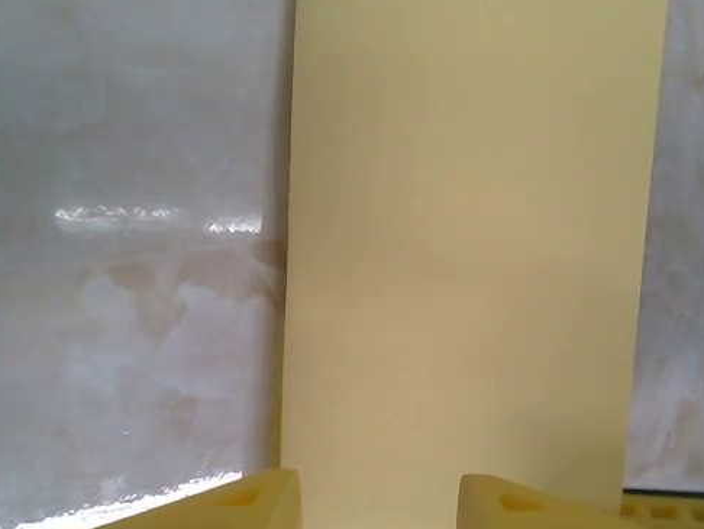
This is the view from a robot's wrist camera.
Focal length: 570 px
Q: Using depth, how far is the spot at (139,506) from the spot at (483,184) in cm?
A: Around 12.5 cm, point to point.
Q: Using depth, how far is the spot at (28,258) from the spot at (102,505) in cm?
A: Around 6.5 cm, point to point.
Q: Using depth, how far is the spot at (78,73) from the spot at (212,345) in cm?
A: Around 7.3 cm, point to point.
Q: Depth reading at the spot at (139,506) in cm?
A: 15.0 cm or so.
Q: Seen from the camera, which is farther off, the spot at (78,73) or the spot at (212,345)?
A: The spot at (212,345), by depth.
Q: Work out how far the spot at (483,184) is from the camera's viewpoint. I need it in cm.
A: Somewhere near 15.3 cm.
